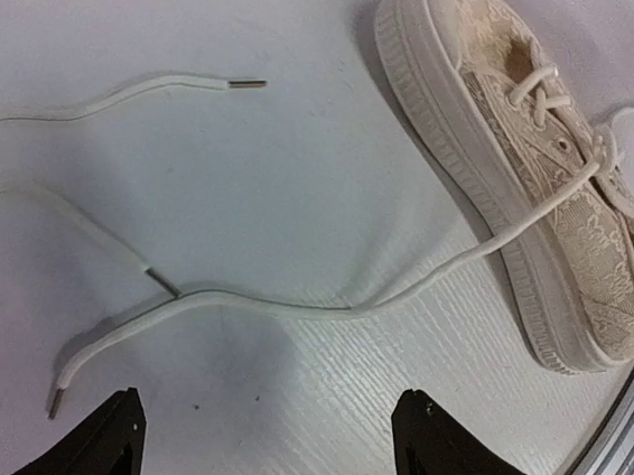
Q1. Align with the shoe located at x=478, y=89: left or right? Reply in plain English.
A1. Measured against the claw, the shoe located at x=478, y=89 lies right.

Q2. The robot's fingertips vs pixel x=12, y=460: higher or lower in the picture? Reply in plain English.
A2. The robot's fingertips are higher in the picture.

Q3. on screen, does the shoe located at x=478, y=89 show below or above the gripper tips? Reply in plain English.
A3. In the photo, the shoe located at x=478, y=89 is above the gripper tips.

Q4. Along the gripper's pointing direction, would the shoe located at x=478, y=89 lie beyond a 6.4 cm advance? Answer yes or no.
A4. Yes

